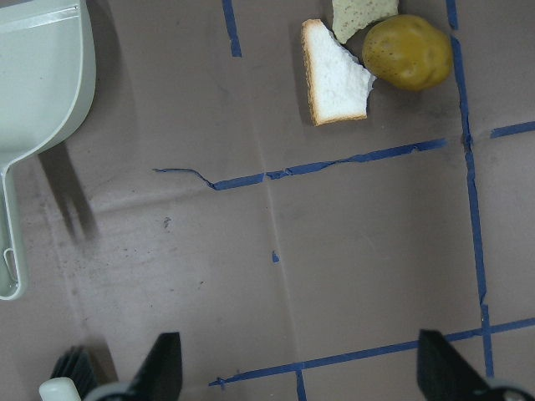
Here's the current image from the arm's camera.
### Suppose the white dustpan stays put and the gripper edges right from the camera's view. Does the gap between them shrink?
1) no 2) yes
1)

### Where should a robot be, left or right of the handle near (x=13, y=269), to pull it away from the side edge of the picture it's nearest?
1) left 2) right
2)

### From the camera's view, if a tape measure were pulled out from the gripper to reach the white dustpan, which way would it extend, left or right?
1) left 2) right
1)

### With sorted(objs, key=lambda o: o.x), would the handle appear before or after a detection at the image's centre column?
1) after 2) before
2)

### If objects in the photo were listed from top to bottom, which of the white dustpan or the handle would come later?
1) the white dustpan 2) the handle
2)

